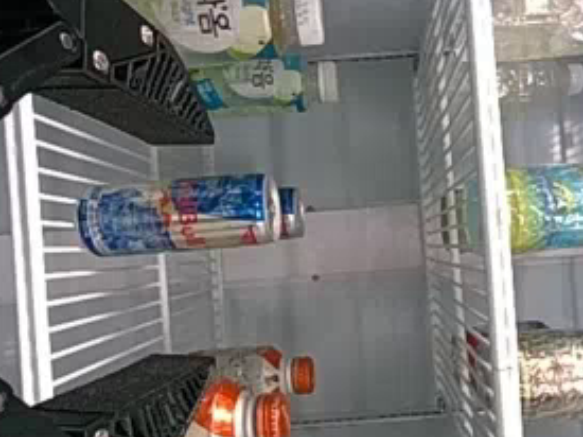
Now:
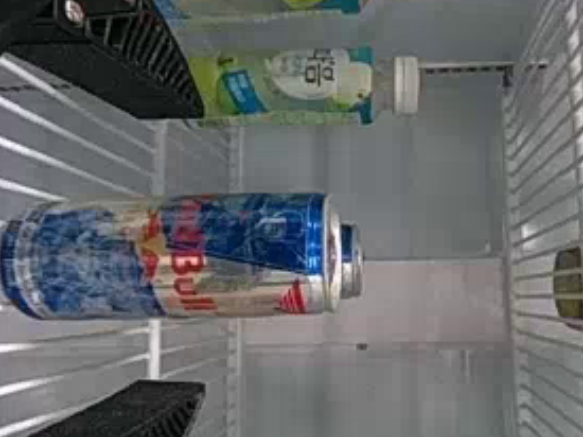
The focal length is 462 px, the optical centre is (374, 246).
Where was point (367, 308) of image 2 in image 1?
[317, 249]
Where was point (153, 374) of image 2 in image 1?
[164, 298]
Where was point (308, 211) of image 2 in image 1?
[254, 185]
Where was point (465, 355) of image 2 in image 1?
[393, 279]
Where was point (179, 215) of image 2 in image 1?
[180, 191]
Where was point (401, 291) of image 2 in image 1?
[342, 234]
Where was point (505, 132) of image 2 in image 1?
[416, 107]
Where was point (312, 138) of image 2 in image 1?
[268, 122]
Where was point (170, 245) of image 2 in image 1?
[177, 208]
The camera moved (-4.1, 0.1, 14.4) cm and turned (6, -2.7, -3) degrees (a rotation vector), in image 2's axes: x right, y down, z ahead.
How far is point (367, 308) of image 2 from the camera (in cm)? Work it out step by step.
In image 1: (317, 249)
Lens distortion: small
Without the rotation = (317, 249) rotated by (-6, 2.7, 3) degrees = (337, 295)
Shift in x = 337 - 367 = -30 px
Pixels from centre = 337 - 374 = -37 px
Depth = (focal length · move right - pixels from centre · move ahead) / shift = (462 · (-4.1) - (-37) · 14.4) / (-30) = (-1894.2 - (-532.8)) / (-30) = -1361.4 / (-30) = 45.4 cm
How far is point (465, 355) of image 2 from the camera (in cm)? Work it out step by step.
In image 1: (393, 279)
Lens distortion: small
Without the rotation = (393, 279) rotated by (-6, 2.7, 3) degrees = (412, 330)
Shift in x = 412 - 465 = -53 px
Pixels from centre = 412 - 374 = 38 px
Depth = (focal length · move right - pixels from centre · move ahead) / shift = (462 · (-4.1) - 38 · 14.4) / (-53) = (-1894.2 - 547.2) / (-53) = -2441.4 / (-53) = 46.1 cm
